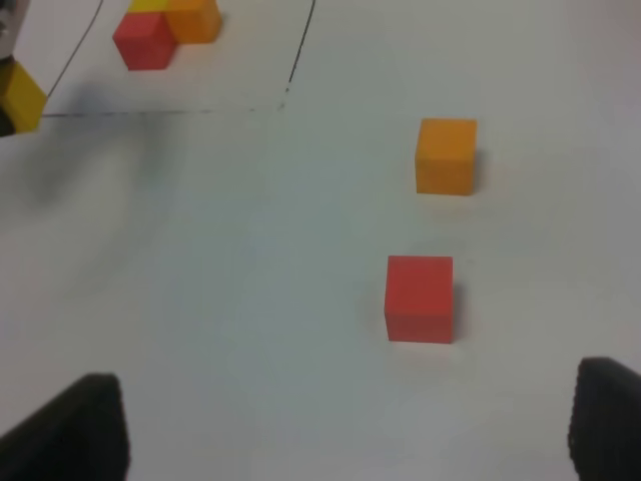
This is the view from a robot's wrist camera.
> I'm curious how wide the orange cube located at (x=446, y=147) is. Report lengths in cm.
Around 4.0 centimetres across.
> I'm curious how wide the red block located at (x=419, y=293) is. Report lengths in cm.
Around 4.0 centimetres across.
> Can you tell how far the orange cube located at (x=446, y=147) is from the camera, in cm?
Somewhere near 43.4 centimetres.
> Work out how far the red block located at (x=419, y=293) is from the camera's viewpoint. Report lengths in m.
It's 0.367 metres away.
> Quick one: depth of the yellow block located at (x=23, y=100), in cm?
Maybe 41.5 centimetres.
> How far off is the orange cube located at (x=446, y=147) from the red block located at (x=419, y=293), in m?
Best guess: 0.122 metres.
